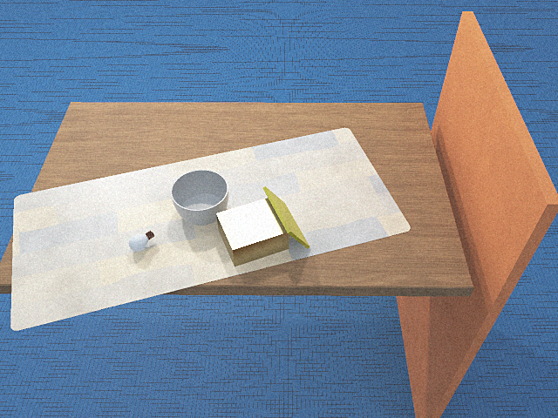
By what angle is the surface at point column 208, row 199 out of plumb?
90 degrees
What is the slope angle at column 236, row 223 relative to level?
0 degrees
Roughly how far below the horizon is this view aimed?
48 degrees
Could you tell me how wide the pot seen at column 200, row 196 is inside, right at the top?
10.0cm
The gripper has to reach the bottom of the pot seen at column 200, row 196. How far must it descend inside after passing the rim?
5.2cm
